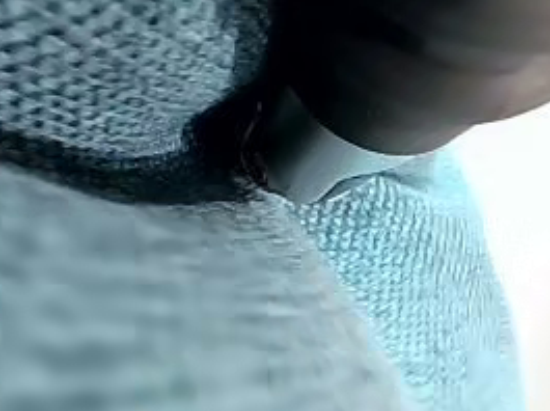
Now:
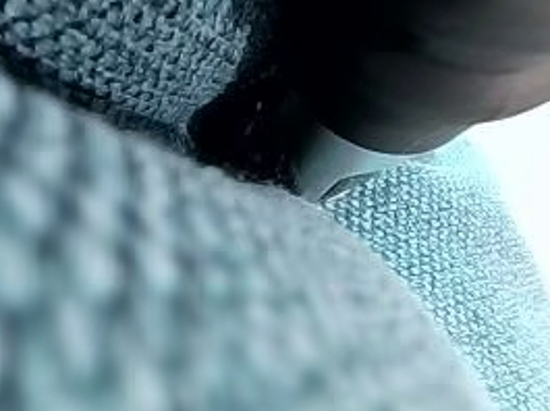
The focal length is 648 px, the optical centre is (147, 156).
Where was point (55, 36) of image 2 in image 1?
moved
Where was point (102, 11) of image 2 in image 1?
moved
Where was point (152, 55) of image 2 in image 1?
moved
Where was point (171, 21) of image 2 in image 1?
moved
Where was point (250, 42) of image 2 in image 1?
on the gripper
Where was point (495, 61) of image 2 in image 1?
on the gripper
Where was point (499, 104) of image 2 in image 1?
on the gripper
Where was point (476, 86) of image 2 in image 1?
on the gripper
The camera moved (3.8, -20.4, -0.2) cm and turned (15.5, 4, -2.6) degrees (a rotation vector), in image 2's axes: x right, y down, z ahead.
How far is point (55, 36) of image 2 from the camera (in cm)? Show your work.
Same point in image 1: it moved, so can't triangulate
Depth by eye ≈ 6.2 cm
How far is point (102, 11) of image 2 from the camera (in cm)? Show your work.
Same point in image 1: it moved, so can't triangulate
Depth by eye ≈ 6.4 cm
